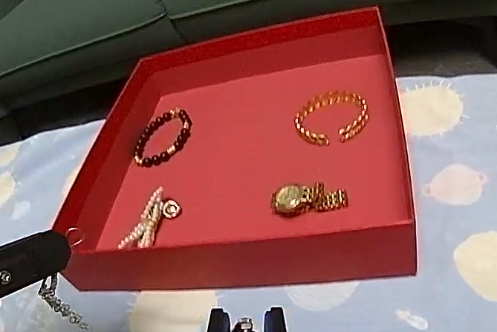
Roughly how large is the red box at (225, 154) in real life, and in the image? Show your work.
Real span ≈ 25.0 cm
Edge pixels: (81, 166), (405, 140)
Span in pixels = √((405 - 81)² + (166 - 140)²) = 325 px
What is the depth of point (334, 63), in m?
0.406
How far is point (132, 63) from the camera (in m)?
1.043
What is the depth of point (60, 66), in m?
1.043
